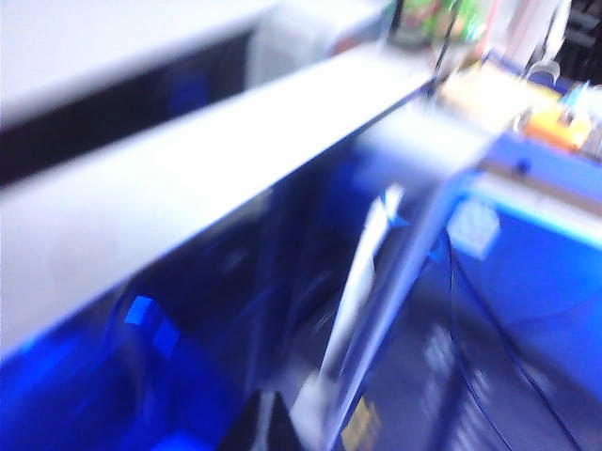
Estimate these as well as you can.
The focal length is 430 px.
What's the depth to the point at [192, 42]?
14.6 centimeters.

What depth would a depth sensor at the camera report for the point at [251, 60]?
18.7 centimeters.

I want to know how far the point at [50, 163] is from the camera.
11.4 centimeters.

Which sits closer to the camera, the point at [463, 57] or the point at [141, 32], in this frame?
The point at [141, 32].

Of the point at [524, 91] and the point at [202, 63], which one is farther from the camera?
The point at [524, 91].

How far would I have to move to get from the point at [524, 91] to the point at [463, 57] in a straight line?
17.9 centimeters.

